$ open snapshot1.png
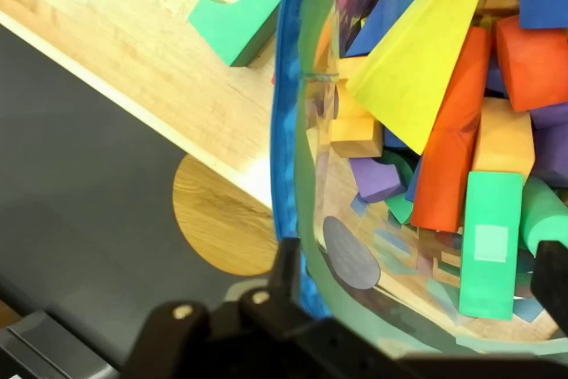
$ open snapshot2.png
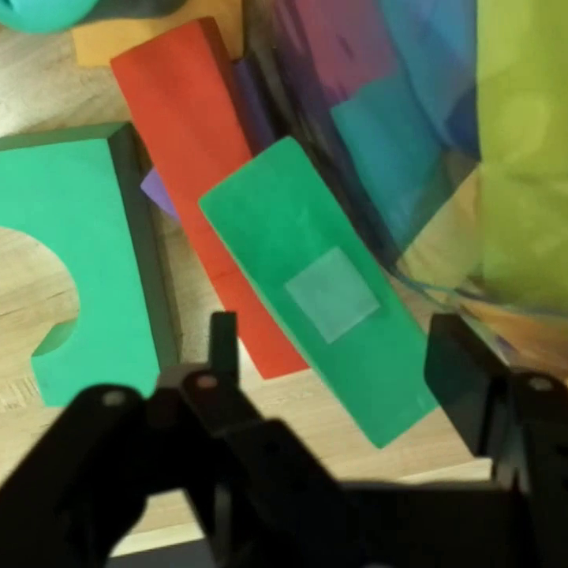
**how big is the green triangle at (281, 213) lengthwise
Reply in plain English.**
My estimate is 10.1 centimeters.

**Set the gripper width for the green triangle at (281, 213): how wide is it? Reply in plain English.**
Maybe 3.6 centimeters.

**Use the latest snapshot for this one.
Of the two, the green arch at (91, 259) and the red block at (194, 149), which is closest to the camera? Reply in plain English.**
The red block is the nearer one.

